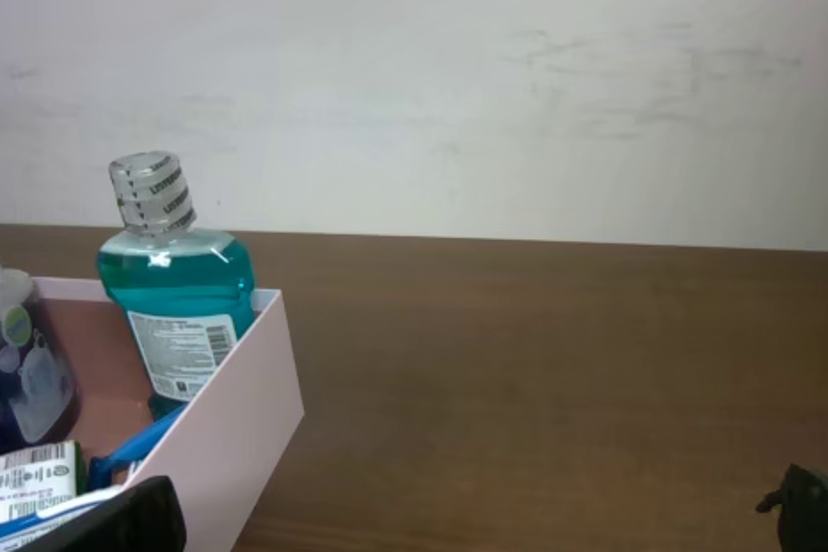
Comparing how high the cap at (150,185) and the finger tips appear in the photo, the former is higher.
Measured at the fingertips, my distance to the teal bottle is 23.6 cm.
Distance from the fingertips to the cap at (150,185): 24.0 cm.
